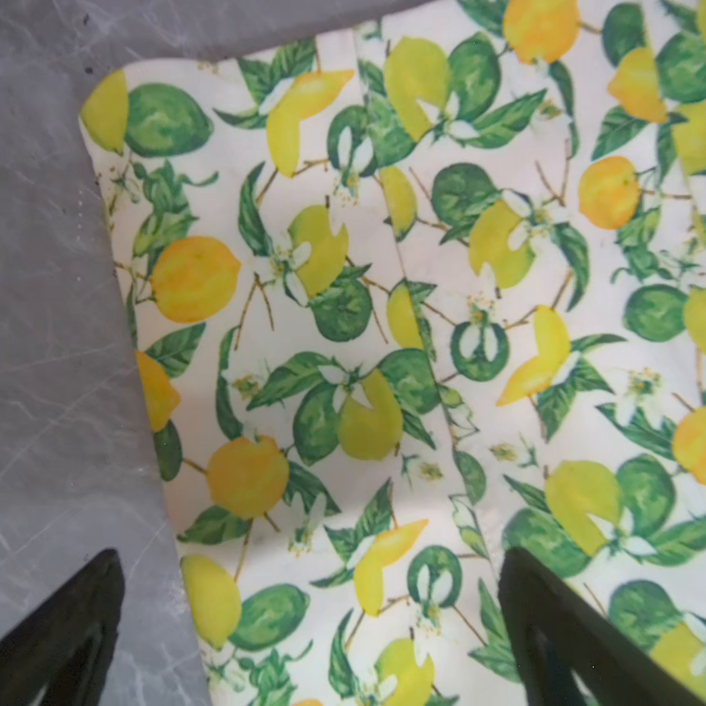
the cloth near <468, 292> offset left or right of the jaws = right: 4.9 cm
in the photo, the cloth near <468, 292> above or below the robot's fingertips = above
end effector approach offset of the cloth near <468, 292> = 6.0 cm
